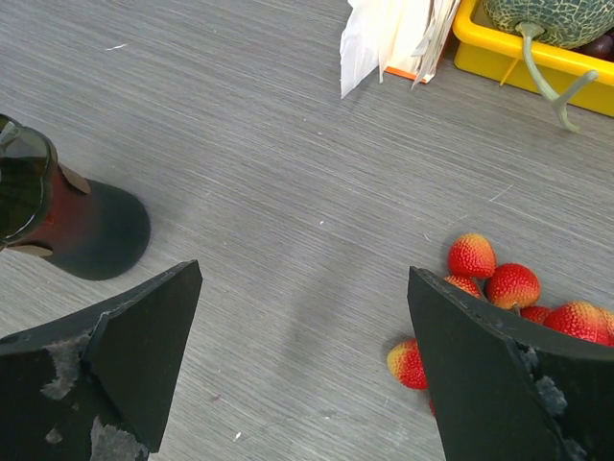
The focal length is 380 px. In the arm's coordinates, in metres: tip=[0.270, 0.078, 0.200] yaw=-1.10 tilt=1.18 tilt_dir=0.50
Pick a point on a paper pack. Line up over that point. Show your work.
Paper pack: pixel (393, 34)
Where the gripper would land: (322, 315)
Gap right in the image ≈ 0.071 m
Gap up in the image ≈ 0.247 m
Image right, in the arm's axes = (cos(yaw), sin(yaw)) = (cos(-1.10), sin(-1.10)) = (0.454, -0.891)
Image up, in the arm's axes = (-sin(yaw), cos(yaw)) = (0.891, 0.454)
Move = gap right × image right + gap up × image up = 0.071 × (0.454, -0.891) + 0.247 × (0.891, 0.454) = (0.252, 0.049) m
New position = tip + move = (0.270, 0.078) + (0.252, 0.049) = (0.522, 0.127) m
Distance to move = √(0.252² + 0.049²) = 0.257 m
Lined up before the move (within 0.02 m)? 0.257 ≥ 0.02, so no
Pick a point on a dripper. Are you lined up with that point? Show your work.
Dripper: pixel (17, 187)
Where the gripper would land: (322, 315)
Gap right in the image ≈ -0.173 m
Gap up in the image ≈ 0.062 m
Image right, in the arm's axes = (cos(yaw), sin(yaw)) = (cos(-1.10), sin(-1.10)) = (0.454, -0.891)
Image up, in the arm's axes = (-sin(yaw), cos(yaw)) = (0.891, 0.454)
Move = gap right × image right + gap up × image up = -0.173 × (0.454, -0.891) + 0.062 × (0.891, 0.454) = (-0.023, 0.182) m
New position = tip + move = (0.270, 0.078) + (-0.023, 0.182) = (0.247, 0.260) m
Distance to move = √((-0.023)² + 0.182²) = 0.183 m
Lined up (within 0.02 m)? 0.183 ≥ 0.02, so no
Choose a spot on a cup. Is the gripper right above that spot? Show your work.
Cup: pixel (96, 230)
Where the gripper would land: (322, 315)
Gap right in the image ≈ -0.175 m
Gap up in the image ≈ 0.060 m
Image right, in the arm's axes = (cos(yaw), sin(yaw)) = (cos(-1.10), sin(-1.10)) = (0.454, -0.891)
Image up, in the arm's axes = (-sin(yaw), cos(yaw)) = (0.891, 0.454)
Move = gap right × image right + gap up × image up = -0.175 × (0.454, -0.891) + 0.060 × (0.891, 0.454) = (-0.026, 0.183) m
New position = tip + move = (0.270, 0.078) + (-0.026, 0.183) = (0.244, 0.261) m
Distance to move = √((-0.026)² + 0.183²) = 0.185 m
Lined up (within 0.02 m)? 0.185 ≥ 0.02, so no
